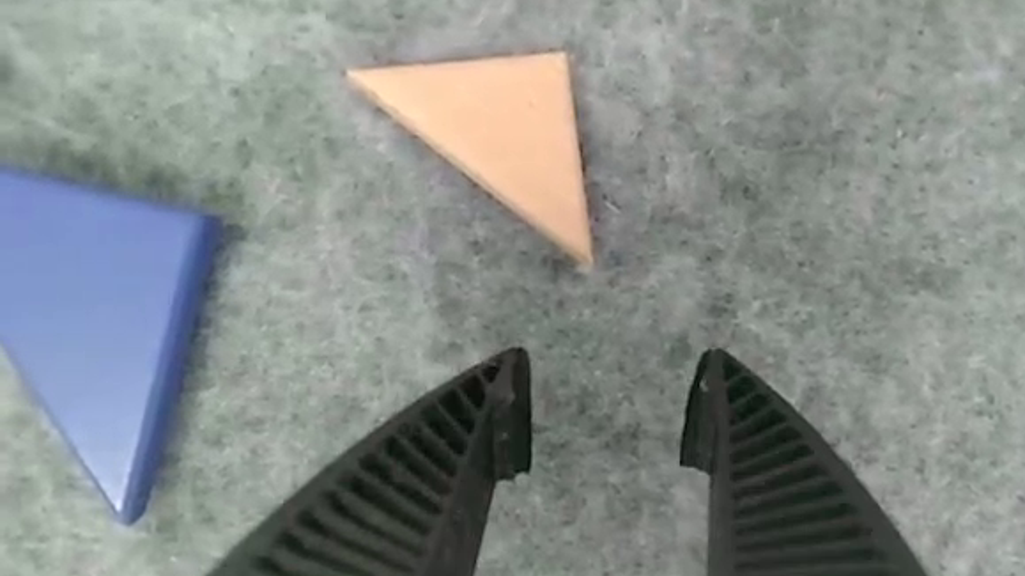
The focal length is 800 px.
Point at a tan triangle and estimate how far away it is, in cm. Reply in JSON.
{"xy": [498, 116], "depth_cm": 12.4}
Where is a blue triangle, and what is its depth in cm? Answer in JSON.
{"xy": [103, 270], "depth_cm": 11.7}
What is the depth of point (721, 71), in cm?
13.8
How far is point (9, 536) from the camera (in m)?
0.123
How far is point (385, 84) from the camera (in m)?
0.122
